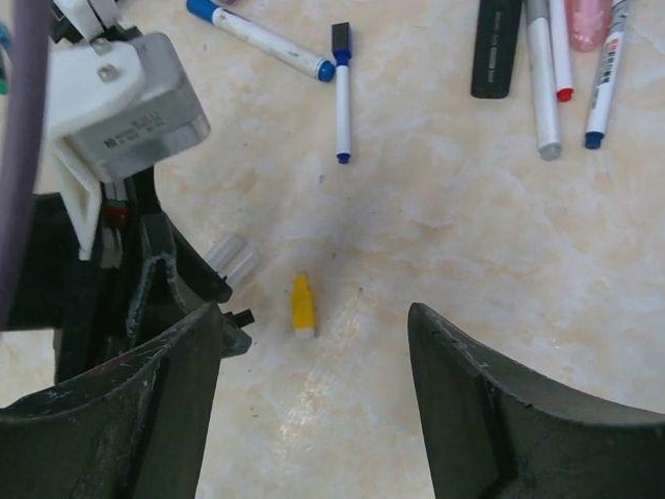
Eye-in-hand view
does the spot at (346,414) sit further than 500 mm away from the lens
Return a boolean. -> False
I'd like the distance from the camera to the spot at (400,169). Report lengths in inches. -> 12.0 in
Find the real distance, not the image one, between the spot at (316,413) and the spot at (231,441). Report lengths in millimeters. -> 63 mm
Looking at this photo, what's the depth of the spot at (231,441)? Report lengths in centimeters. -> 30.0 cm
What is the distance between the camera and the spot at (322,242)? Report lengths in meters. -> 0.310 m
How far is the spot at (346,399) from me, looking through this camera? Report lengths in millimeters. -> 286 mm
